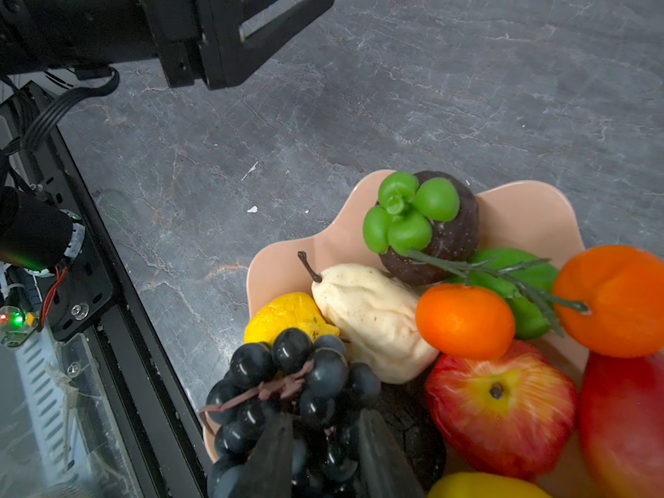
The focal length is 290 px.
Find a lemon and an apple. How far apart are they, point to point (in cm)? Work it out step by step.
Lemon: pixel (281, 317), depth ≈ 16.9 cm
Apple: pixel (499, 408), depth ≈ 13.8 cm
Gap in the image plane ≈ 11.3 cm
Depth gap = 16.9 - 13.8 = 3.1 cm
Total distance = √(gap in the image plane² + depth gap²) = √(11.3² + 3.1²) = 11.7 cm
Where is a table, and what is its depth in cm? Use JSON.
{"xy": [458, 90], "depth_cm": 28.6}
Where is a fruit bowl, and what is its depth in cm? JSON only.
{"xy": [522, 212], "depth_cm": 17.8}
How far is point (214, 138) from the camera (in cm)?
33.4
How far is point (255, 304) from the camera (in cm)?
19.3
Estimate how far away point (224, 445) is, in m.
0.11
